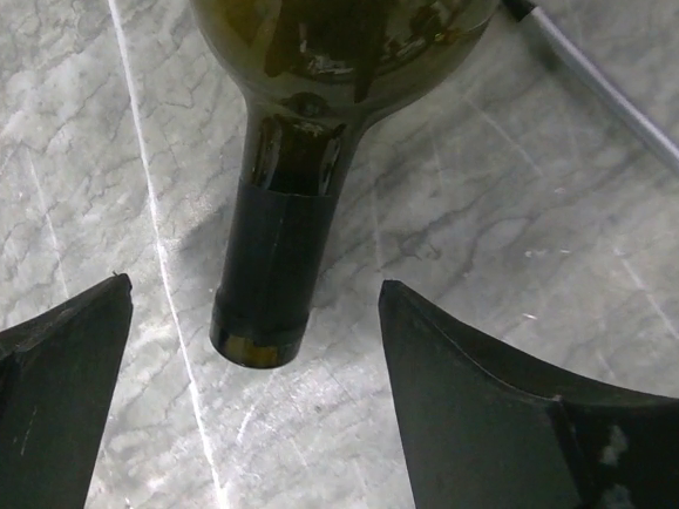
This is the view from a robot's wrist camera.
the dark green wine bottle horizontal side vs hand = Right.
